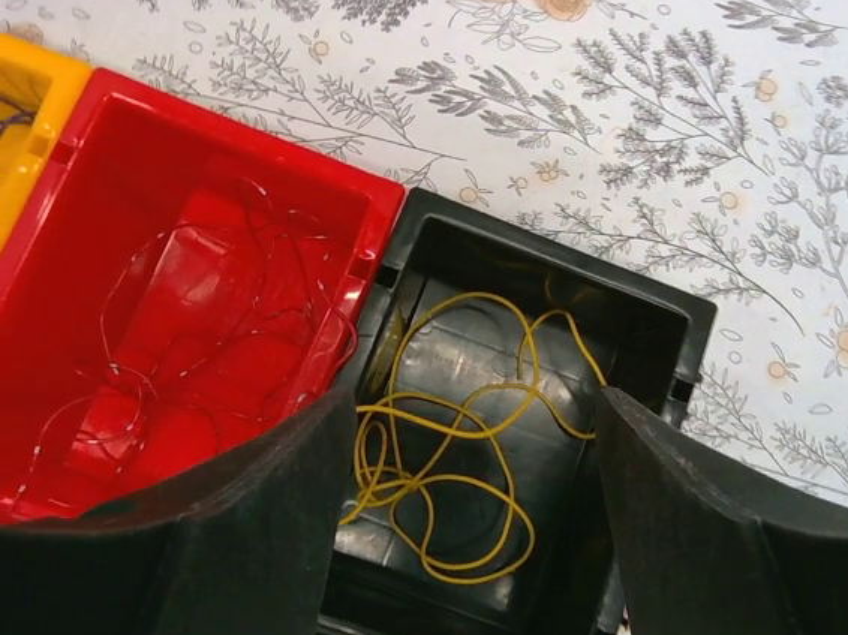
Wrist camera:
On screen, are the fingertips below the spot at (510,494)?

No.

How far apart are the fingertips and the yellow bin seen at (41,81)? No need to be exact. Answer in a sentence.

Measured from the fingertips, the yellow bin seen at (41,81) is 20 centimeters away.

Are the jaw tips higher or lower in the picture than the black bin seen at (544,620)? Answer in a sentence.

The jaw tips are higher in the picture.

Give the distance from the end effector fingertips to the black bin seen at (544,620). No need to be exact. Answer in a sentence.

Measured from the fingertips, the black bin seen at (544,620) is 14 centimeters away.

